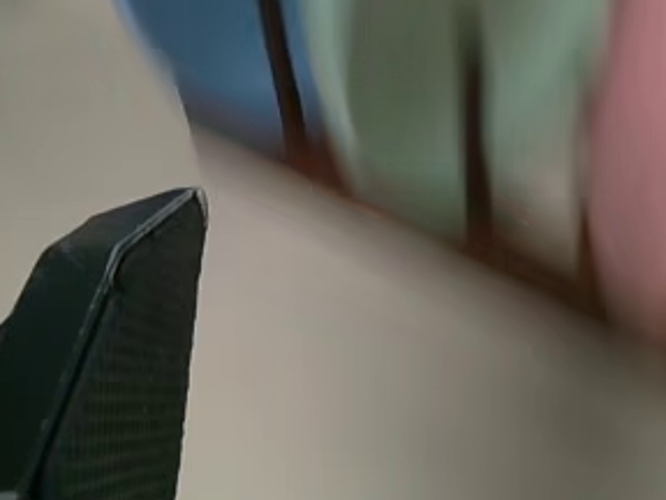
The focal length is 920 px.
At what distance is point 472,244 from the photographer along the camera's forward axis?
0.29 m

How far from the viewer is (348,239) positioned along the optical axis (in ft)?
0.99

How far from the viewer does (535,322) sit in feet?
0.90

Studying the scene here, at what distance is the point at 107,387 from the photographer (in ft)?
0.23

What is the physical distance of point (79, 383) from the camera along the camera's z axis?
6.6cm

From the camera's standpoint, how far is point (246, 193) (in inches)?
12.56

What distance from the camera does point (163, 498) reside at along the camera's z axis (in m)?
0.09
